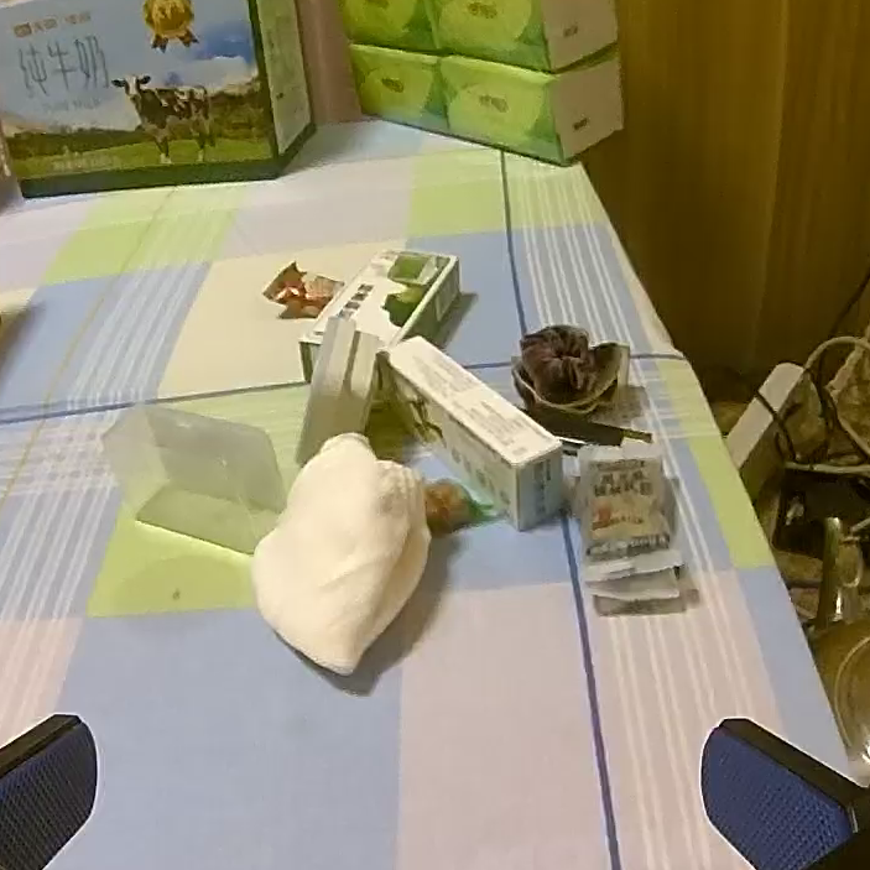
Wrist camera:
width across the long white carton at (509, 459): 0.041m
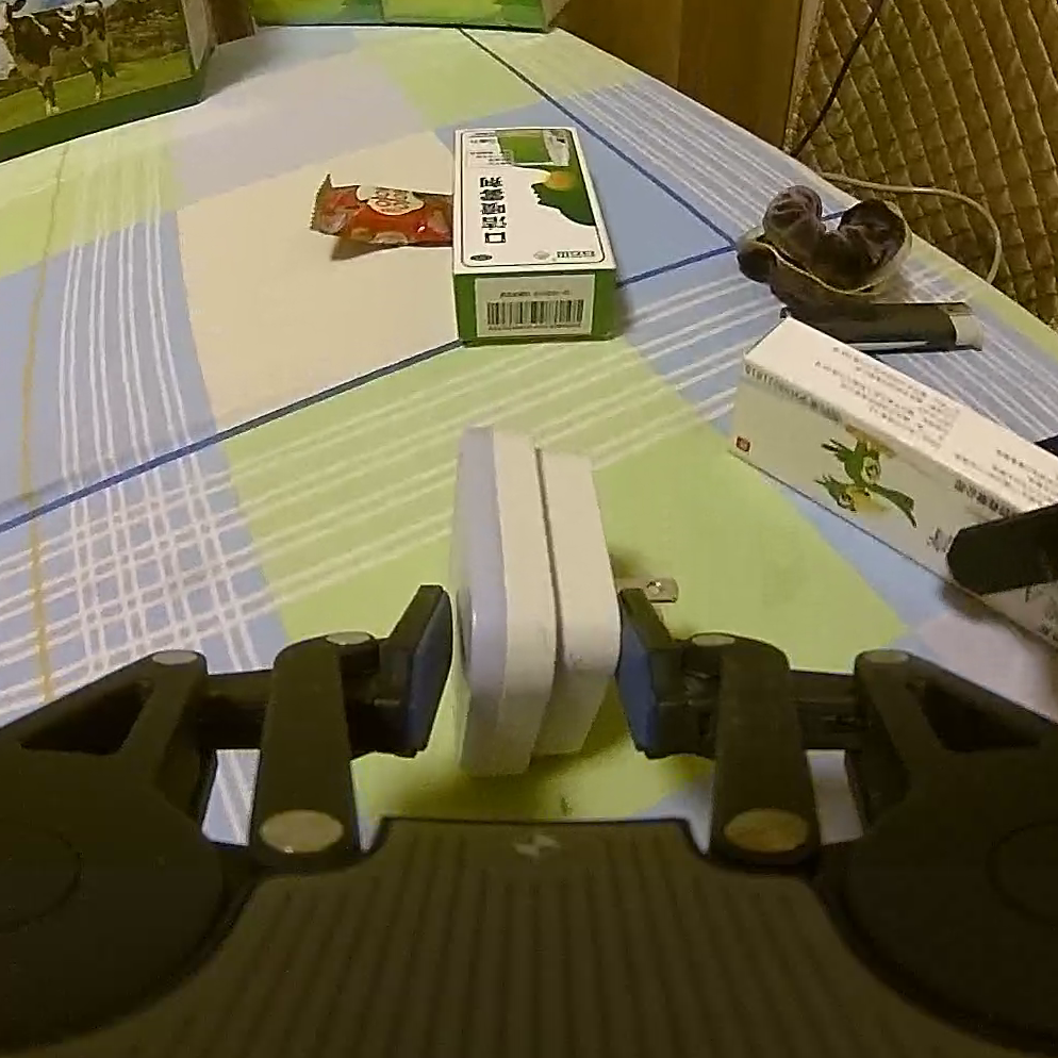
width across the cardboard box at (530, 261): 0.055m
